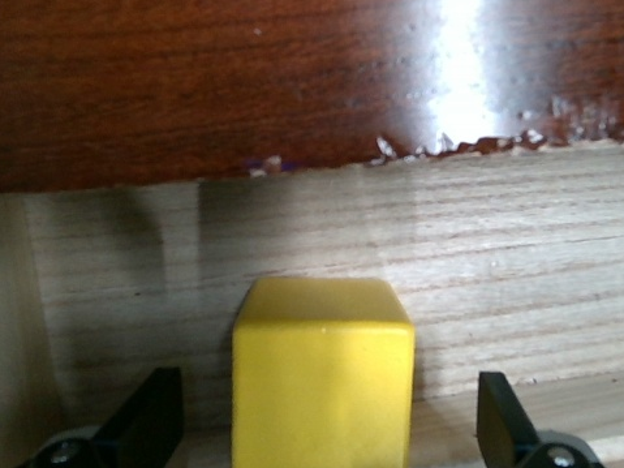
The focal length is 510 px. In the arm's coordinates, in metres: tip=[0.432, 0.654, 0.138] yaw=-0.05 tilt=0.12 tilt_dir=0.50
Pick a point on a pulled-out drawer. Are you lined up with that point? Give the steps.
Pulled-out drawer: pixel (573, 278)
Spot straight below the gripper: (334, 383)
Offset right in the image ≈ 0.093 m
Offset up in the image ≈ 0.028 m
Image right, in the arm's axes = (cos(yaw), sin(yaw)) = (cos(-0.05), sin(-0.05)) = (0.999, -0.050)
Image up, in the arm's axes = (-sin(yaw), cos(yaw)) = (0.050, 0.999)
Move = offset right * image right + offset up * image up = 0.093 * (0.999, -0.050) + 0.028 * (0.050, 0.999) = (0.094, 0.023) m
Target = tip + move = (0.432, 0.654) + (0.094, 0.023) = (0.526, 0.677) m
Length of the move = sqrt(0.094^2 + 0.023^2) = 0.097 m
Lined up (within 0.02 m)? 0.097 >= 0.02, so no
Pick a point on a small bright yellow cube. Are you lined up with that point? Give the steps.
Small bright yellow cube: pixel (322, 386)
Spot straight below the gripper: (334, 383)
Offset right in the image ≈ -0.005 m
Offset up in the image ≈ 0.012 m
Image right, in the arm's axes = (cos(yaw), sin(yaw)) = (cos(-0.05), sin(-0.05)) = (0.999, -0.050)
Image up, in the arm's axes = (-sin(yaw), cos(yaw)) = (0.050, 0.999)
Move = offset right * image right + offset up * image up = -0.005 * (0.999, -0.050) + 0.012 * (0.050, 0.999) = (-0.004, 0.012) m
Target = tip + move = (0.432, 0.654) + (-0.004, 0.012) = (0.428, 0.666) m
Length of the move = sqrt((-0.004)^2 + 0.012^2) = 0.013 m
Lined up (within 0.02 m)? 0.013 < 0.02, so yes
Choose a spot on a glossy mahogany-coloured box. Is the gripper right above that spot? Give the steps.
Glossy mahogany-coloured box: pixel (340, 16)
Spot straight below the gripper: (334, 383)
Offset right in the image ≈ -0.001 m
Offset up in the image ≈ 0.097 m
Image right, in the arm's axes = (cos(yaw), sin(yaw)) = (cos(-0.05), sin(-0.05)) = (0.999, -0.050)
Image up, in the arm's axes = (-sin(yaw), cos(yaw)) = (0.050, 0.999)
Move = offset right * image right + offset up * image up = -0.001 * (0.999, -0.050) + 0.097 * (0.050, 0.999) = (0.004, 0.097) m
Target = tip + move = (0.432, 0.654) + (0.004, 0.097) = (0.436, 0.751) m
Length of the move = sqrt(0.004^2 + 0.097^2) = 0.097 m
Lined up (within 0.02 m)? 0.097 >= 0.02, so no
